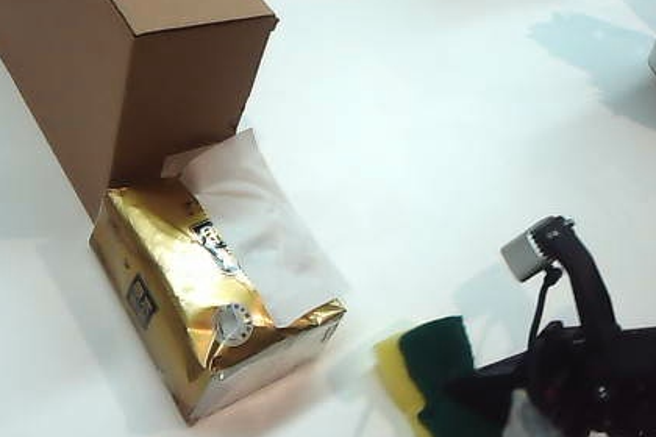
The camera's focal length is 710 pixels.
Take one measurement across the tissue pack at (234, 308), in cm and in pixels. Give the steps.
Physical size ≈ 13.8 cm
Edges: (166, 180), (273, 380)
Size in pixels = √((273 - 166)² + (380 - 180)²) = 227 px
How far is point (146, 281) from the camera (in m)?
0.41
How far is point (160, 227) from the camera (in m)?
0.42
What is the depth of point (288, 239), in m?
0.45
